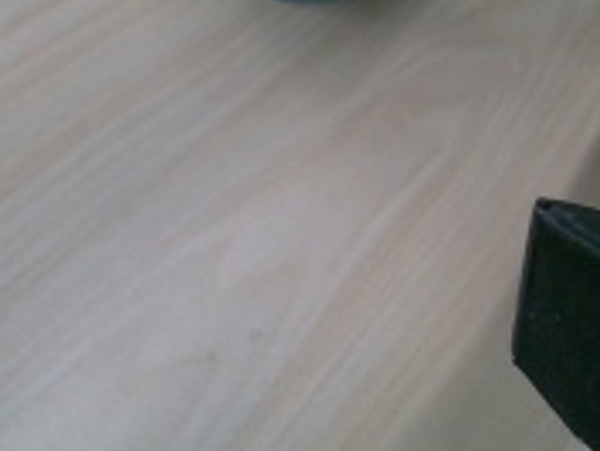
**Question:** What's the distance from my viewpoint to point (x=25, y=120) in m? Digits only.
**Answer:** 0.232

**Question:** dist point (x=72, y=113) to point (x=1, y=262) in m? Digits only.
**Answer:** 0.059

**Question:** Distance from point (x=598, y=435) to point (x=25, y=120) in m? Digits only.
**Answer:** 0.197

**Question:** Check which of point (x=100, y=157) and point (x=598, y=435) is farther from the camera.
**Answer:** point (x=100, y=157)

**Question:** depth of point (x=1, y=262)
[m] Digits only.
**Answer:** 0.208

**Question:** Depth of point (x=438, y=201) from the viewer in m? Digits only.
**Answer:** 0.259

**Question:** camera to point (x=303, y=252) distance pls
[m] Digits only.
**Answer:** 0.236

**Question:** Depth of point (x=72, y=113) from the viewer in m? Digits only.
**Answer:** 0.238

